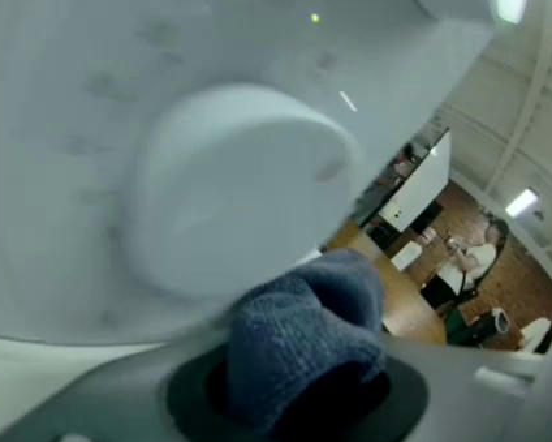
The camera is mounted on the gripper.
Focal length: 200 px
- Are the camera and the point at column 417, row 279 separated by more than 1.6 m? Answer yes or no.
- yes
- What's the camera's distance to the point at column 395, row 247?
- 3.7 m
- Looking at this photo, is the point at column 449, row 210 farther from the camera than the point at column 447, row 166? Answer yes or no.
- yes
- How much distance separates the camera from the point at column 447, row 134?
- 1.1 m
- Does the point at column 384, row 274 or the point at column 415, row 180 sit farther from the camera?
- the point at column 415, row 180
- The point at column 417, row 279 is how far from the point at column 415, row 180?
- 3.1 m
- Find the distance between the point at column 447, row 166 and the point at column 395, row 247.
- 2.6 m
